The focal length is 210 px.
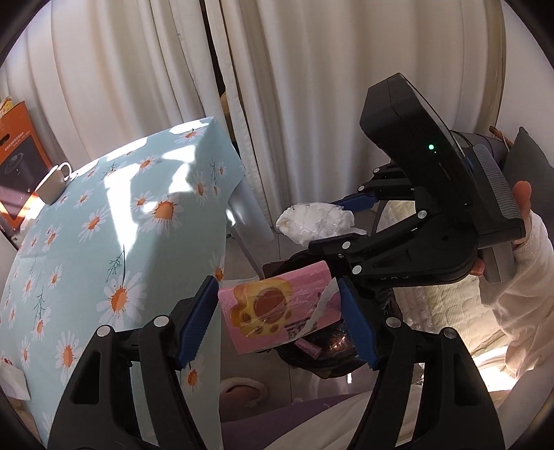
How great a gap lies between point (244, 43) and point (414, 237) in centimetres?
68.4

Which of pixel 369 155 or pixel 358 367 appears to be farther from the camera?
pixel 369 155

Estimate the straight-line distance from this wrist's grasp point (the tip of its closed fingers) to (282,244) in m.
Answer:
0.927

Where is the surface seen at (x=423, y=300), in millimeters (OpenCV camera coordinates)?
(412, 209, 466)

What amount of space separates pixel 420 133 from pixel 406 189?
0.108 m

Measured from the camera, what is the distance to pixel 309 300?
0.339 ft

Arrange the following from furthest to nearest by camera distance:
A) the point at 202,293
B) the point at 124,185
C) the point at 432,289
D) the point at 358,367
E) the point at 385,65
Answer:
the point at 385,65 → the point at 432,289 → the point at 358,367 → the point at 124,185 → the point at 202,293

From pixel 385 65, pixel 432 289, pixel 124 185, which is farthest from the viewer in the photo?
pixel 385 65

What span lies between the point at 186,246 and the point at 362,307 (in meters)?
0.207

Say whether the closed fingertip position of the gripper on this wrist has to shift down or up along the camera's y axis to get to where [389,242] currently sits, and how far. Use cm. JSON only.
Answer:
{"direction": "up", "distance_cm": 2.3}

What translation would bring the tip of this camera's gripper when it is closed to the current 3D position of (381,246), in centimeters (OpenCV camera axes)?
(7.4, -2.0, 0.6)

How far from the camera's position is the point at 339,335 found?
1.458 ft

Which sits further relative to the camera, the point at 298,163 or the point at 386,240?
the point at 298,163

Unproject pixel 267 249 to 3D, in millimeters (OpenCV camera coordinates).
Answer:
(-46, 118, 1051)

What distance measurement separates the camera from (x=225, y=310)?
0.314 feet

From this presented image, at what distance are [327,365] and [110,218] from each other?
416mm

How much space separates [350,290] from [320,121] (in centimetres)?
81.3

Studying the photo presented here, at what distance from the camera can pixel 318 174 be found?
3.150 feet

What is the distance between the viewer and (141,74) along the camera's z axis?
52.7cm

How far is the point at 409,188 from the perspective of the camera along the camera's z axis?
15.4 cm

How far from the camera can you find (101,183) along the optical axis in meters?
0.297

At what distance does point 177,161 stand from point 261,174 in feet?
1.990

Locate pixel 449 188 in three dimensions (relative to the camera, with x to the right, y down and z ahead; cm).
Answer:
(8.1, -1.7, 7.4)

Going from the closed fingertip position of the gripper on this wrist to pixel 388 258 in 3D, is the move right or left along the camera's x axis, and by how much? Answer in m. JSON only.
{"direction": "right", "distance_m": 0.071}

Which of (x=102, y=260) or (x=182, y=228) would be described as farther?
(x=182, y=228)

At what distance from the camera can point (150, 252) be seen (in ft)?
0.555

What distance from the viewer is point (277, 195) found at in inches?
36.96
